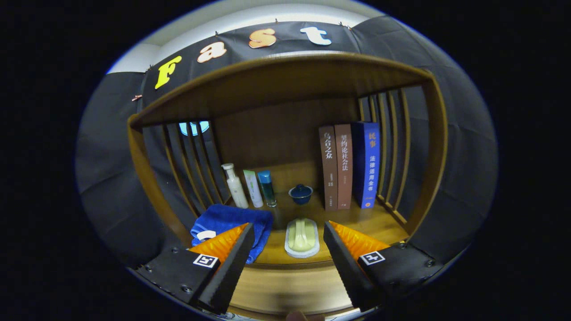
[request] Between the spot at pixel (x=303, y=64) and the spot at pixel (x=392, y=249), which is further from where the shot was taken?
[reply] the spot at pixel (x=303, y=64)
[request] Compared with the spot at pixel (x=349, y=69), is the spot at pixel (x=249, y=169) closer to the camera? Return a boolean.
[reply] false
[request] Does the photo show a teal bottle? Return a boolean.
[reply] true
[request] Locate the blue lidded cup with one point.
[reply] (x=300, y=194)
